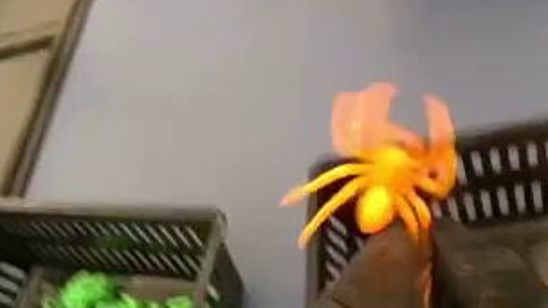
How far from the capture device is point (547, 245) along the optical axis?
0.727 feet

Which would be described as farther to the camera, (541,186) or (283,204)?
(283,204)

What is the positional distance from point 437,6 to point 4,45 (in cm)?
201.7

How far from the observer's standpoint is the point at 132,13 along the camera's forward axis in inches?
17.21

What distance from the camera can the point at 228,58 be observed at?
368mm

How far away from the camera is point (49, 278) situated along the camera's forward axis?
0.320m

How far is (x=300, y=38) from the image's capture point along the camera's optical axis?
1.158 ft

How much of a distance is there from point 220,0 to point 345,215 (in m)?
0.224

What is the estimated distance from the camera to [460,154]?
0.688 feet

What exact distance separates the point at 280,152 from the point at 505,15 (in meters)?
0.141

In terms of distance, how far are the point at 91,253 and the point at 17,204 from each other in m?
0.039

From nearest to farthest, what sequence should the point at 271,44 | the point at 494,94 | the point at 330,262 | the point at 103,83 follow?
1. the point at 330,262
2. the point at 494,94
3. the point at 271,44
4. the point at 103,83

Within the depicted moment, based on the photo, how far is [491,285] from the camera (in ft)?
0.240

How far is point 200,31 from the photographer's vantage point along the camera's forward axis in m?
0.394

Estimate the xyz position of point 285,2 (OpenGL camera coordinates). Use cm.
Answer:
(0.9, 9.7, -37.6)

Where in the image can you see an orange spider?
[379,175]

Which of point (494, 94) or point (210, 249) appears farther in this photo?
point (494, 94)

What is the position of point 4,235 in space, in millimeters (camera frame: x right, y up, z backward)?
(-130, -40, -307)
